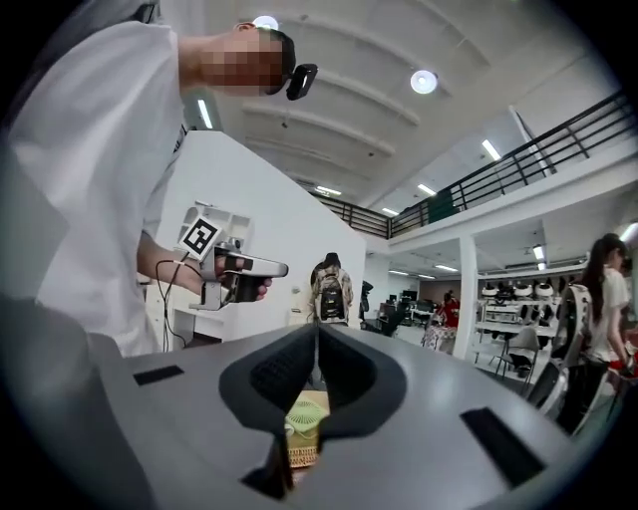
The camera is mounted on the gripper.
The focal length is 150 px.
Operator: Are the camera and the spot at (321, 213) separated by more than 6 m? Reply YES or NO.
Robot: NO
Operator: How much further away from here is the spot at (428, 201) than the spot at (322, 218)?
Robot: about 0.92 m
Operator: Depth of the spot at (208, 134) from the viewer?
Robot: about 2.19 m
Operator: Say the depth of the spot at (287, 157).
Robot: about 5.96 m
Operator: how far the spot at (287, 157) from the spot at (208, 134)
Robot: about 4.24 m
Operator: please estimate depth for the spot at (224, 144)
Robot: about 2.25 m
Operator: How much distance separates the camera from the spot at (328, 231)?
Robot: about 2.46 m
